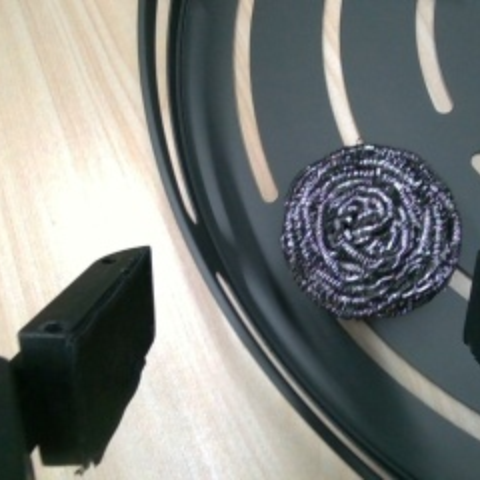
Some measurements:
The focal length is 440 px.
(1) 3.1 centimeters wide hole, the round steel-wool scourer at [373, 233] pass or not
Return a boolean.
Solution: False
